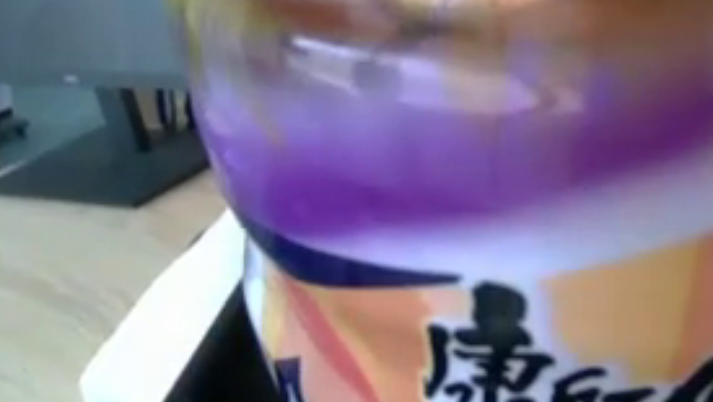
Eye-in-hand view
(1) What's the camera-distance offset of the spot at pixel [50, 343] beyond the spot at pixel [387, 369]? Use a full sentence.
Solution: Along the optical axis, the spot at pixel [50, 343] lies beyond the spot at pixel [387, 369] by 24.7 inches.
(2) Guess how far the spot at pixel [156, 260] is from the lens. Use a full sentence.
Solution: The camera is separated from the spot at pixel [156, 260] by 31.5 inches.
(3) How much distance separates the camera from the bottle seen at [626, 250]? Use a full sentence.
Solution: In camera coordinates, the bottle seen at [626, 250] has a depth of 2.2 inches.
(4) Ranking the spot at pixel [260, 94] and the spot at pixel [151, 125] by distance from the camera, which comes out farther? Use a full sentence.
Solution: Between the spot at pixel [260, 94] and the spot at pixel [151, 125], the greater distance from the camera belongs to the spot at pixel [151, 125].
